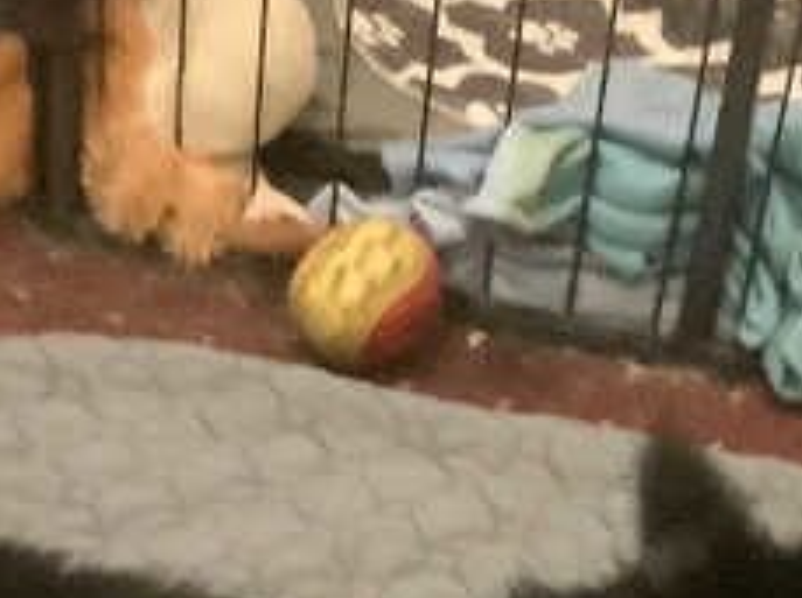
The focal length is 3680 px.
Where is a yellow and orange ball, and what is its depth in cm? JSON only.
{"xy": [365, 295], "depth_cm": 156.1}
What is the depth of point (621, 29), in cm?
178.8
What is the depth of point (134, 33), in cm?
167.5
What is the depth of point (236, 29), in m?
1.652
